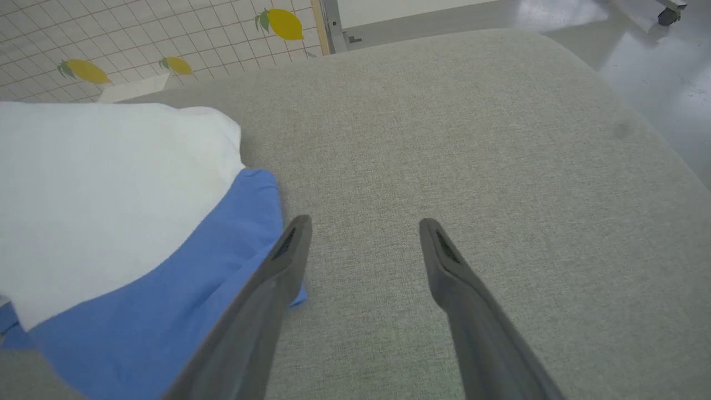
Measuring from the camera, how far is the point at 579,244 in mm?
191

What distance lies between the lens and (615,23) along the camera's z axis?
96.6 cm

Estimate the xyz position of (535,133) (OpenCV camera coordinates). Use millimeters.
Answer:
(163, -60, 246)

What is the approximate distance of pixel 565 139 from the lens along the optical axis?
0.242 meters

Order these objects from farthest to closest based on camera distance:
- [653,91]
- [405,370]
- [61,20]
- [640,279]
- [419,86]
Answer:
[653,91], [61,20], [419,86], [640,279], [405,370]

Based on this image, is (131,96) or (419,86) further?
(131,96)

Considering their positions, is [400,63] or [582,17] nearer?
[400,63]

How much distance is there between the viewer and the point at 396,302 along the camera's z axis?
6.95 inches

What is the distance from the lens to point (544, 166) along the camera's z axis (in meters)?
0.226

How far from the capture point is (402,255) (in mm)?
191

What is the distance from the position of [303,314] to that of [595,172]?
0.256 metres

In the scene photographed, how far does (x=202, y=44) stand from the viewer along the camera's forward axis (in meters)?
0.739

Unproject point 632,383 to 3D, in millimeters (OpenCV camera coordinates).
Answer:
(158, 105, 147)

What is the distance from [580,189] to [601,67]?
0.963 metres

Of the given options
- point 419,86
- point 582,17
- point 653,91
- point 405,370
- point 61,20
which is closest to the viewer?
point 405,370

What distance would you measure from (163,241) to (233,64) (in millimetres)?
775

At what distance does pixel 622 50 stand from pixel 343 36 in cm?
94.9

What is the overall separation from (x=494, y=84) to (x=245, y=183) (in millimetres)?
266

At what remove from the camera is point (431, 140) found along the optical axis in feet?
0.802

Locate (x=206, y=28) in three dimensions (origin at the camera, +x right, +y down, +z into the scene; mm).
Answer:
(-393, -452, 708)

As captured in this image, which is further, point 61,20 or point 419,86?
point 61,20

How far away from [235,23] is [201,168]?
683mm

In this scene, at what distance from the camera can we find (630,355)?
0.155 meters
